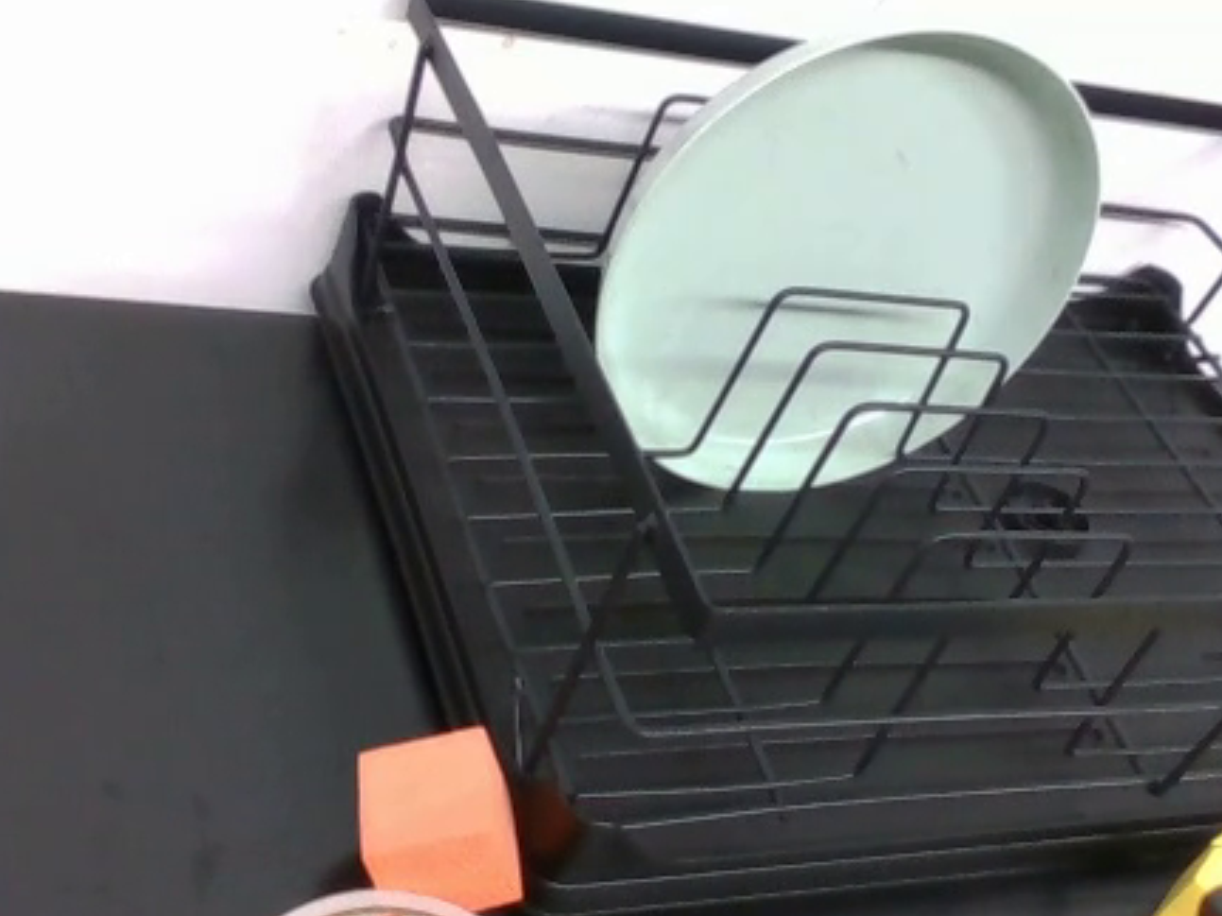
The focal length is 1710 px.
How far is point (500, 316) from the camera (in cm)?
72.7
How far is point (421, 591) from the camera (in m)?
0.578
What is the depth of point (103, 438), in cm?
59.4
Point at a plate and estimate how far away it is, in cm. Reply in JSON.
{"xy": [922, 165], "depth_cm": 61.1}
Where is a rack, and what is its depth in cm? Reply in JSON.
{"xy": [945, 625], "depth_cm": 51.0}
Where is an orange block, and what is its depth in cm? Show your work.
Pixel: (435, 823)
Opposite edges: (421, 738), (447, 901)
Size in pixels = sqrt((447 - 421)^2 + (901 - 738)^2) = 165 px
True size ≈ 4.6 cm
Depth = focal length * true size / size in pixels = 1710 * 4.6 / 165 = 47.7 cm
